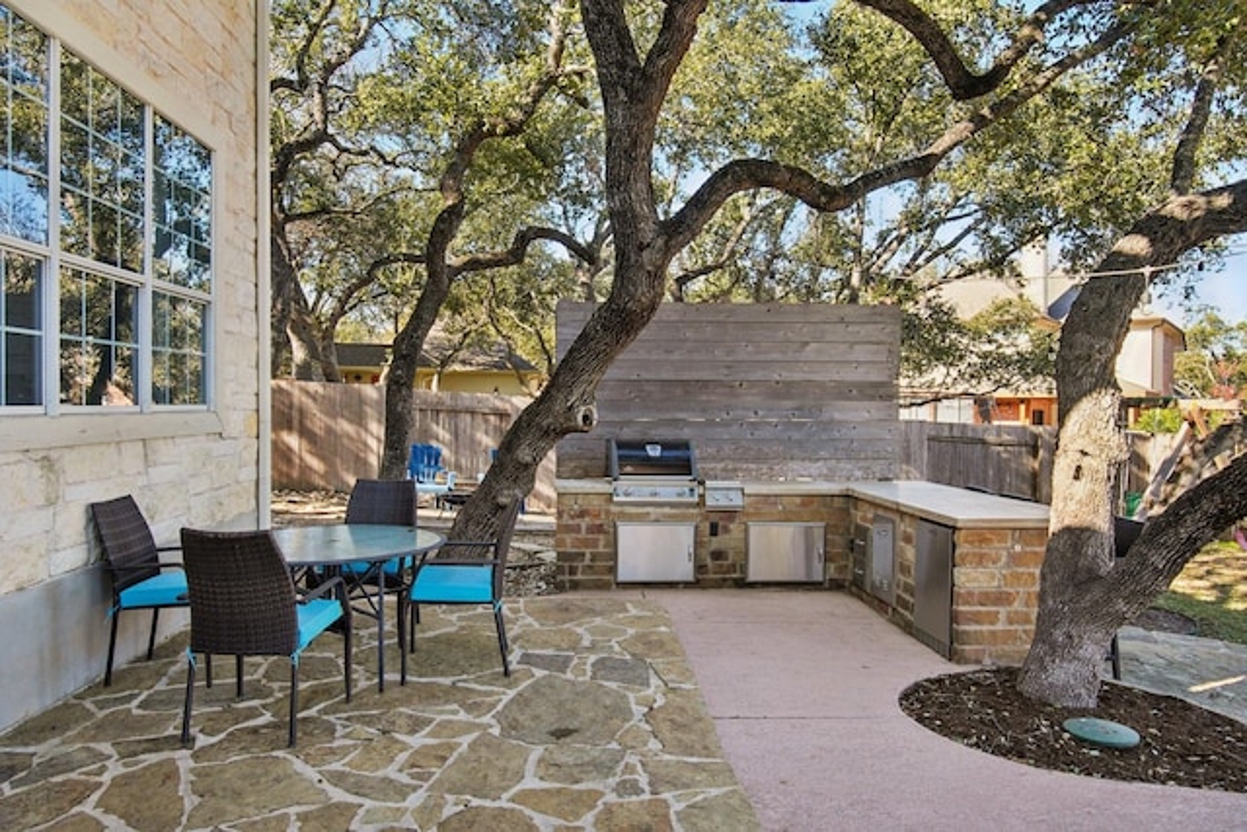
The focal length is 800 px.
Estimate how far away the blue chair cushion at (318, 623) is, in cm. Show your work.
Opposite edges: (299, 603), (299, 655)
Real size ~ 22.5 cm
Size in the image = 655 - 603 = 52 px
Distance = focal length * real size / size in the image = 800 * 22.5 / 52 = 346.2 cm
